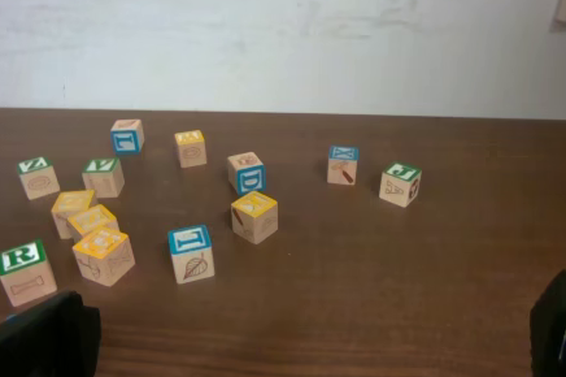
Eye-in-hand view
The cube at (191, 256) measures 29 mm across.
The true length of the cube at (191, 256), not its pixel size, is 42 mm.
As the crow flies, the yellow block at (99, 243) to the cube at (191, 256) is 73 mm.
